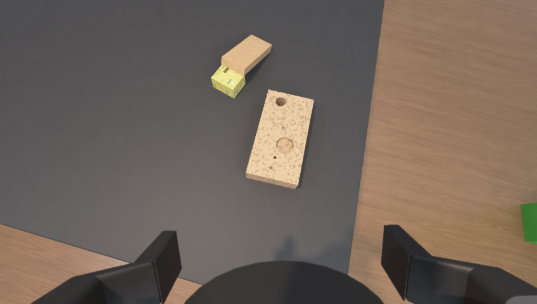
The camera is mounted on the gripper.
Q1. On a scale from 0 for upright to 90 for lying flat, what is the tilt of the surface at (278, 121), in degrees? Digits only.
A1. 90

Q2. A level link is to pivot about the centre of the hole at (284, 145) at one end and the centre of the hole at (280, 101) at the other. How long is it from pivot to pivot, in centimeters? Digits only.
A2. 8.6

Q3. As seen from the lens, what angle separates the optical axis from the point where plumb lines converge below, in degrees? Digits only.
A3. 21

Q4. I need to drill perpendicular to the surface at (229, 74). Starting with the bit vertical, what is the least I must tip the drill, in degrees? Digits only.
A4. 0

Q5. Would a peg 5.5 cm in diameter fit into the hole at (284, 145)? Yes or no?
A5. No

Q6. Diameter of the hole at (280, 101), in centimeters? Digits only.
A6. 1.9

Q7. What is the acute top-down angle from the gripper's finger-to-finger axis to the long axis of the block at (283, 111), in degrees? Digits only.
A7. 76

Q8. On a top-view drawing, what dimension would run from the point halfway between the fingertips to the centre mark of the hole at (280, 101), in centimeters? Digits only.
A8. 24.4

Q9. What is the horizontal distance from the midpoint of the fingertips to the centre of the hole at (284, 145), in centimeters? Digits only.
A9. 16.1

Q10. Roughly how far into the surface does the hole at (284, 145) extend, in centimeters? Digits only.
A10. 0.9

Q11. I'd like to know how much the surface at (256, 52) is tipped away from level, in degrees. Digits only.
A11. 17

